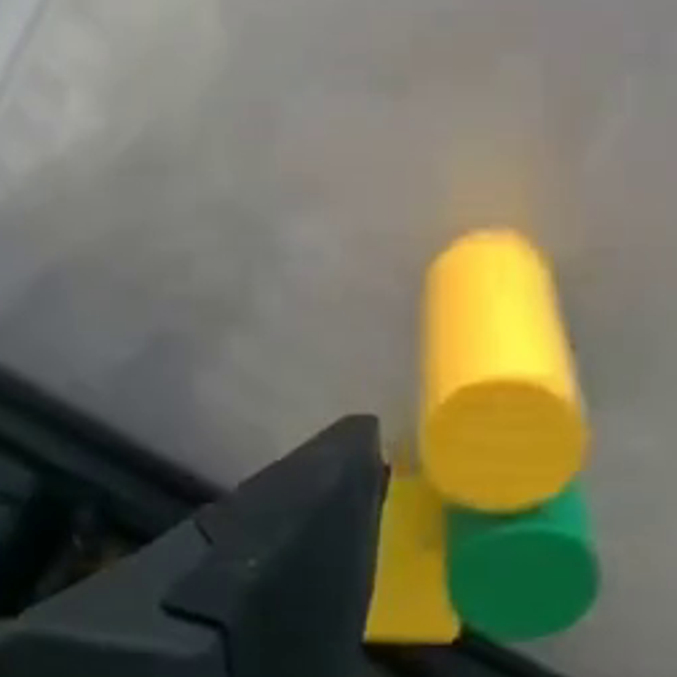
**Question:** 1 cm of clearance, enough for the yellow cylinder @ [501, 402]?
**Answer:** No.

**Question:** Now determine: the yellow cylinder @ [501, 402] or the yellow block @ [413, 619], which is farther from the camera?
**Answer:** Between the yellow block @ [413, 619] and the yellow cylinder @ [501, 402], the one that lies farther from the camera is the yellow block.

